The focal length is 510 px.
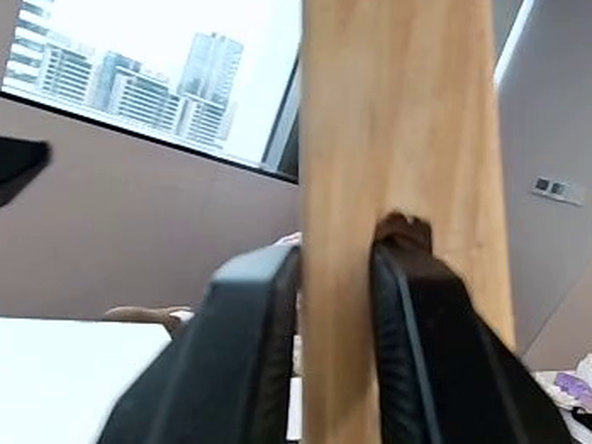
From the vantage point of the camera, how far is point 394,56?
104 mm

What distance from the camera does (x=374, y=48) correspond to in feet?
0.339

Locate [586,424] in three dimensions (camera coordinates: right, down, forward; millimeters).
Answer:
(692, 484, 1180)

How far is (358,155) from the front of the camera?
100 millimetres

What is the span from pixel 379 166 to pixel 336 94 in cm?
1.7

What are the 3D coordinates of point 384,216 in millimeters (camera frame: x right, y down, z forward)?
(17, -1, 99)

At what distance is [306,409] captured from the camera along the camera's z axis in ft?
0.308

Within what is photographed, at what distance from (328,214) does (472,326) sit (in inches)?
1.54

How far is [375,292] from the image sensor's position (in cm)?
9.2

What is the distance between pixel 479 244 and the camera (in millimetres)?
102

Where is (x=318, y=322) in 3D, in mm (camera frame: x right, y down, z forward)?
(4, 19, 94)

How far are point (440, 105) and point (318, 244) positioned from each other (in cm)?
3.8

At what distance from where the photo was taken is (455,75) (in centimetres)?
10.6

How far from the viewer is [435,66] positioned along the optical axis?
10.5 cm

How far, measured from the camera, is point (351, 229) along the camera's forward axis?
0.321 feet
